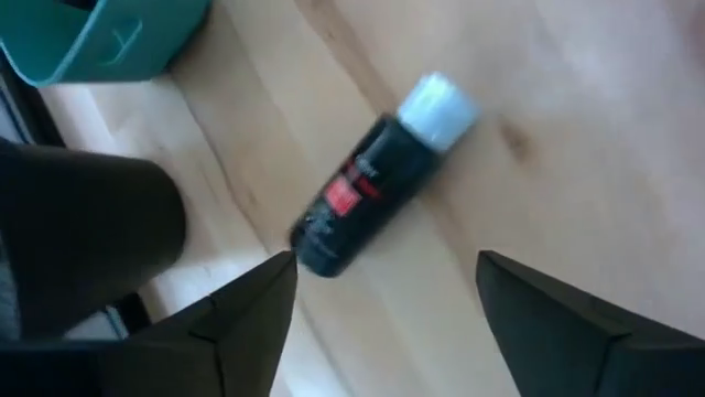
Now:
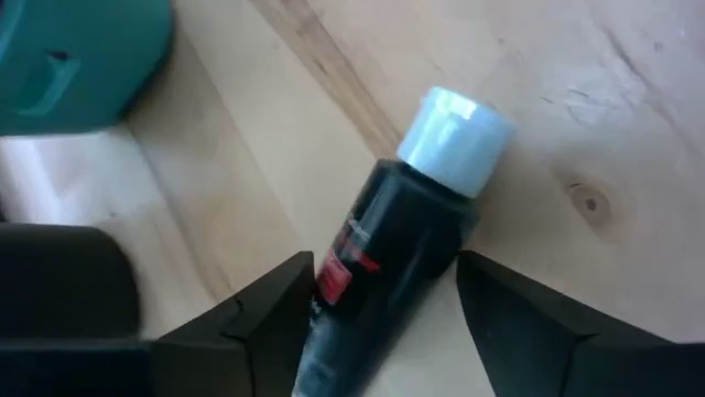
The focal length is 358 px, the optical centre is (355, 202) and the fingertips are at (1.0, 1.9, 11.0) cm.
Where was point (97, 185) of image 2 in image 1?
[146, 124]
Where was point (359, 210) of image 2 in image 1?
[362, 148]
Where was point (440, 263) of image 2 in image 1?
[414, 190]
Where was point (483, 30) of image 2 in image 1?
[454, 17]
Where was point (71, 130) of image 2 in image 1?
[131, 79]
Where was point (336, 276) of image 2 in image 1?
[347, 196]
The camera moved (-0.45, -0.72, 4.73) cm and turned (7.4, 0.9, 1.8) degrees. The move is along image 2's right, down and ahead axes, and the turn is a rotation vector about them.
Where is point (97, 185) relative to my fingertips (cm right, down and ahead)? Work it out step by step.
Same point in image 1: (146, 124)
Lens distortion: small
Corrected for the turn = (146, 124) rotated by (-7.4, -0.9, -1.8) degrees = (141, 177)
Shift in x = 141 − 97 = 44 px
Pixels from centre = 141 − 355 = -214 px
Depth = (focal length × move right − pixels from centre × move ahead) / shift = (358 × (-0.45) − (-214) × 4.73) / 44 = (-161.1 − (-1012.22)) / 44 = 851.12 / 44 = 19.3 cm
Right of the camera ≈ -14.1 cm
Down from the camera ≈ -0.9 cm
From the fingertips = (right, down, depth) − fingertips = (-14.1, -0.9, 19.3) − (1.0, 1.9, 11.0) = (-15.1, -2.8, 8.3) cm
Would closing now pinch that exact spot? no
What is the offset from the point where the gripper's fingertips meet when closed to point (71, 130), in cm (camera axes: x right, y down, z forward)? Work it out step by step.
Same point in image 1: (131, 79)
Lens distortion: small
Corrected for the turn = (131, 79) rotated by (-7.4, -0.9, -1.8) degrees = (128, 135)
Shift in x = 128 − 71 = 57 px
Pixels from centre = 128 − 355 = -227 px
Depth = (focal length × move right − pixels from centre × move ahead) / shift = (358 × (-0.45) − (-227) × 4.73) / 57 = (-161.1 − (-1073.71)) / 57 = 912.61 / 57 = 16.0 cm
Right of the camera ≈ -12.9 cm
Down from the camera ≈ -3.2 cm
From the fingertips = (right, down, depth) − fingertips = (-12.9, -3.2, 16.0) − (1.0, 1.9, 11.0) = (-13.9, -5.1, 5.0) cm
Would closing now pinch that exact spot? no
